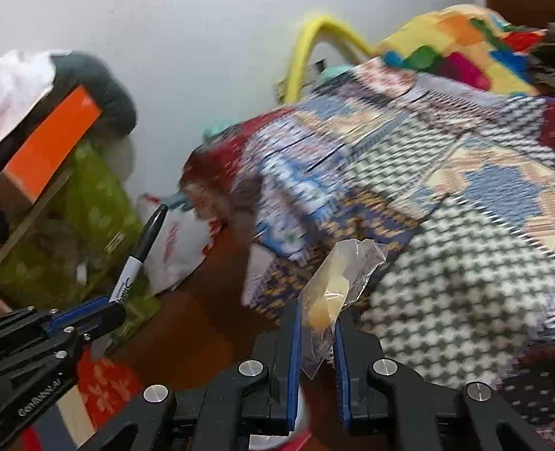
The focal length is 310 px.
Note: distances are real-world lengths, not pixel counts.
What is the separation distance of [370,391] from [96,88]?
0.87 meters

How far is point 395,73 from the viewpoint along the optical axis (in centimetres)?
71.6

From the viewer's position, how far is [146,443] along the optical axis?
0.05 meters

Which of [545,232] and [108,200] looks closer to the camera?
[545,232]

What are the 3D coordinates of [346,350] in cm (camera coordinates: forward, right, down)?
(8.6, 2.0, 3.9)

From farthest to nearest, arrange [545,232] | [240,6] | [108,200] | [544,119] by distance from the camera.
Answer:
[240,6] → [108,200] → [544,119] → [545,232]

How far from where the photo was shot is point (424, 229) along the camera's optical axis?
1.124 ft

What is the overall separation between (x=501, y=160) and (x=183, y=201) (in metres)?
1.07

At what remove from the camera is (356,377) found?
73 mm

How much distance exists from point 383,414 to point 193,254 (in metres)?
1.01

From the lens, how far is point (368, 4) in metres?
1.26

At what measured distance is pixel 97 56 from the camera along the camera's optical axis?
2.569 feet

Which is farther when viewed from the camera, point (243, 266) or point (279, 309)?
point (243, 266)

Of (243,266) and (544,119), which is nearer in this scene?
(544,119)

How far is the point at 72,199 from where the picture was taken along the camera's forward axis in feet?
1.84

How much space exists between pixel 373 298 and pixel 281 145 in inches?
10.62

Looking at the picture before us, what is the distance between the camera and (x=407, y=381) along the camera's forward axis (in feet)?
0.21

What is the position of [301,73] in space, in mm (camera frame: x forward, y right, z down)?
(1204, 89, -658)

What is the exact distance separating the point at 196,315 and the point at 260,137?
2.126 feet

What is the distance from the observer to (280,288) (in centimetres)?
45.1

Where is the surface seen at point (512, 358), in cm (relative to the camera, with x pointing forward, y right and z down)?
(24.0, 25.8, 15.0)

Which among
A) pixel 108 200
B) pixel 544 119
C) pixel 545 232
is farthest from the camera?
pixel 108 200

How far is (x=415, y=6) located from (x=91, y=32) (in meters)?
1.83
